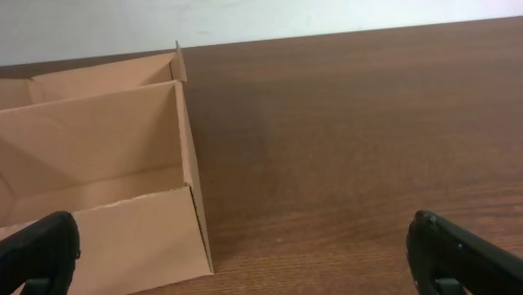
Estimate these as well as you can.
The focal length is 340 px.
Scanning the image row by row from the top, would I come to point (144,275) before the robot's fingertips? no
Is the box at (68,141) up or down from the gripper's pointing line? down
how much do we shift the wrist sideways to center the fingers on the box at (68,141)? 0.171 m left
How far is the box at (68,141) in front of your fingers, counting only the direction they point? 0.205 m
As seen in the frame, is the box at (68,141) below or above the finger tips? above
